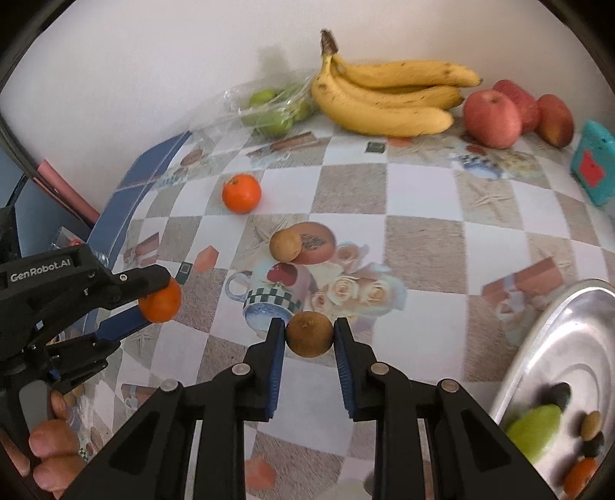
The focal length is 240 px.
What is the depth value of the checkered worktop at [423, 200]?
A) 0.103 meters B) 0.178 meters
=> B
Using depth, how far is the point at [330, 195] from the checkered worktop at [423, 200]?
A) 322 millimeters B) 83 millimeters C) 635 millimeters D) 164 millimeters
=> B
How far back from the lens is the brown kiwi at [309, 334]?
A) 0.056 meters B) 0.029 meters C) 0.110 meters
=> C
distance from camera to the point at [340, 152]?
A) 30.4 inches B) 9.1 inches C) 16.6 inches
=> B
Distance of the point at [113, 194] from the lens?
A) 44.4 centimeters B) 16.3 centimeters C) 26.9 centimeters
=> A
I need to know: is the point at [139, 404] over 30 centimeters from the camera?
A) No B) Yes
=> A
